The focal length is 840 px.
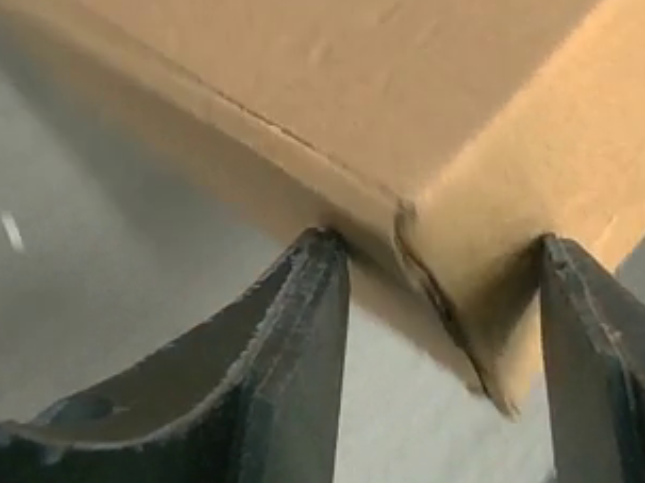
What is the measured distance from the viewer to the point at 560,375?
0.115 meters

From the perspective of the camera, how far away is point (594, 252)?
15.8 cm

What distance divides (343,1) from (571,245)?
0.061 m

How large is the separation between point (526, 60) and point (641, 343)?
58mm

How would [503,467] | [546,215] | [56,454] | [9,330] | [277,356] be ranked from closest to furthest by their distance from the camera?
[56,454]
[277,356]
[546,215]
[9,330]
[503,467]

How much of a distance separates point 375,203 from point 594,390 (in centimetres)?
5.0

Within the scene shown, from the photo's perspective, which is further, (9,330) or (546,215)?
(9,330)

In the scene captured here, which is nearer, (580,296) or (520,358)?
(580,296)

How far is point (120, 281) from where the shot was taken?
27.5 centimetres

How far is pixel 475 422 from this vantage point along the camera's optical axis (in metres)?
0.310

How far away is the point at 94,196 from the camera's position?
10.84 inches

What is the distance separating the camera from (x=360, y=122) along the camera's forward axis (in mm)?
135

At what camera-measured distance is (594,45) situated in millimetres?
135

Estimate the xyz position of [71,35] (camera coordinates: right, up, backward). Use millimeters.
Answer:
(-52, 44, -182)

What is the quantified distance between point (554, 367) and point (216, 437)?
67mm

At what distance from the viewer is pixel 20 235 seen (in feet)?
0.877

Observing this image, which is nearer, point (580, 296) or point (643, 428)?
point (643, 428)

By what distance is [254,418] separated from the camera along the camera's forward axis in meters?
0.080

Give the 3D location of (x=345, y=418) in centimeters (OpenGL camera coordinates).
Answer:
(0.9, -6.0, -29.4)

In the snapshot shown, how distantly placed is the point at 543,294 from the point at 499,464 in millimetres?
194

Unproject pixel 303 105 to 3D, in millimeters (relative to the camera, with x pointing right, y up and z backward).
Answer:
(-3, 23, -141)

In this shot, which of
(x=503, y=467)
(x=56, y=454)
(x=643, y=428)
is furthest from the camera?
(x=503, y=467)

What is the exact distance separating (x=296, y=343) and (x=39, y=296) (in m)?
0.187
